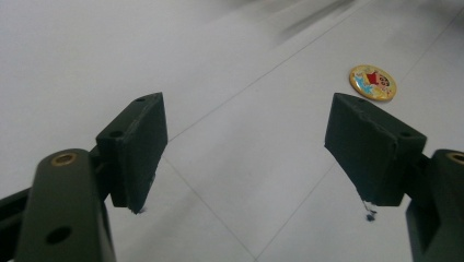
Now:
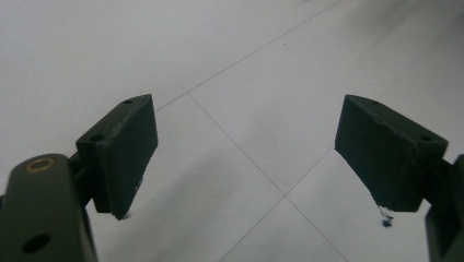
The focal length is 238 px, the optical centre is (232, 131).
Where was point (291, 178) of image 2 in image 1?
[262, 239]
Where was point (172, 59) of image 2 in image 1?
hidden
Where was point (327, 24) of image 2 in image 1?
[298, 68]
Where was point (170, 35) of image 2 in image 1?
[140, 86]
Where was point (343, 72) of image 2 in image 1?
[312, 119]
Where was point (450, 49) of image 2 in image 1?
[411, 91]
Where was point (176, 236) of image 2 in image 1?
out of view
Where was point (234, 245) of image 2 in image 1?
out of view
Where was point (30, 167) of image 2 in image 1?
on the gripper
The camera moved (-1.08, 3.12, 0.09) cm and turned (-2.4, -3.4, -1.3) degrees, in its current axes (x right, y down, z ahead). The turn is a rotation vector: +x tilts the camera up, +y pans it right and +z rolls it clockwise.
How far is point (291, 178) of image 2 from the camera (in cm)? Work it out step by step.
Match in image 1: (262, 239)
Lens distortion: small
With the camera's turn undone = (262, 239) rotated by (2.4, 3.4, 1.3) degrees = (273, 229)
Disparity in y = 229 - 178 = 51 px
Pixels from centre = 229 - 131 = 98 px
Depth = (focal length * move down - pixels from centre * move ahead) / disparity = (238 * 3.12 - 98 * 0.09) / 51 = (742.56 - 8.82) / 51 = 733.74 / 51 = 14.4 cm
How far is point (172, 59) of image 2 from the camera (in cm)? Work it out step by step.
Match in image 1: hidden, so can't triangulate
Estimated depth ≈ 17.8 cm
